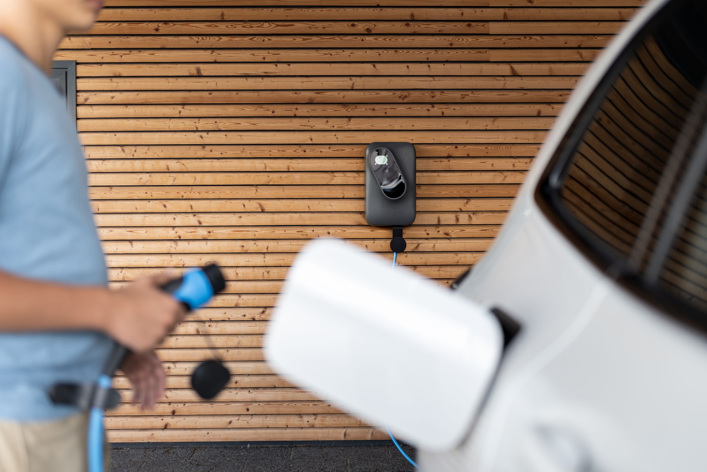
<question>Does the ev wall charger measure less than 0.1 meters from side to side?</question>
<answer>Nope.</answer>
<question>How long is the ev wall charger in actual size? No need to be exact. Tell me briefly.</question>
<answer>Approximately 0.4 meters.</answer>
<question>Work out how far the ev wall charger is from the camera's viewpoint. No need to be exact. Tell me briefly.</question>
<answer>I'd estimate 2.9 meters.</answer>
<question>Estimate the camera's range to the horizontal wood plank near <377, 13>. No need to be exact. Tell me briefly.</question>
<answer>The depth is 3.0 meters.</answer>
